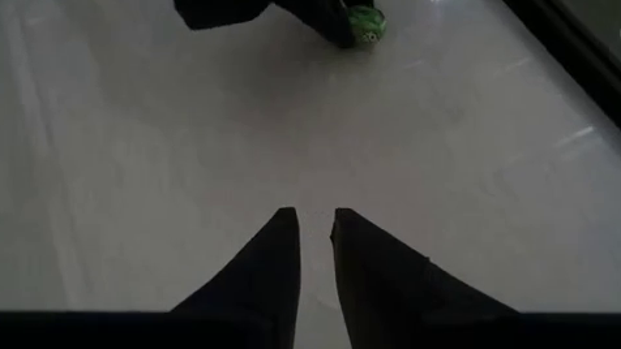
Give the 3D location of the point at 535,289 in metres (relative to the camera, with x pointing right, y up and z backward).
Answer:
(0.119, -0.061, -0.238)

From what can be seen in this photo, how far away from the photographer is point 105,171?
23.8 centimetres

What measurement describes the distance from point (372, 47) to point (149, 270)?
0.203m

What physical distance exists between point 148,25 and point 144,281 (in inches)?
6.93

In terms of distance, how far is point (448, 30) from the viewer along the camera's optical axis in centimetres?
30.9

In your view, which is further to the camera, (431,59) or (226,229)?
(431,59)

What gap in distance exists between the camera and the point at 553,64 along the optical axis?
11.99 inches

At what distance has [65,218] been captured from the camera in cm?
22.5

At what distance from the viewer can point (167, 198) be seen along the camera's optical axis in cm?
23.6

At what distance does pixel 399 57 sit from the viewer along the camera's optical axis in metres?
0.294

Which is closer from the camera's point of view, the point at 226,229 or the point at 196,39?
the point at 226,229

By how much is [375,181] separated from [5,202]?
210 mm

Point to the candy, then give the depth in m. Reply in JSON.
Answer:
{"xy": [364, 22], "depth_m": 0.282}

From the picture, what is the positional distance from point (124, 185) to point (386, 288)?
204mm

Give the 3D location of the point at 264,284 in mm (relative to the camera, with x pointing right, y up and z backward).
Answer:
(-7, -17, -66)

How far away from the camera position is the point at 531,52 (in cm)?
30.7

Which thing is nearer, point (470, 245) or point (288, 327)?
point (288, 327)

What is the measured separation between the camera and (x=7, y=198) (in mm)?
225
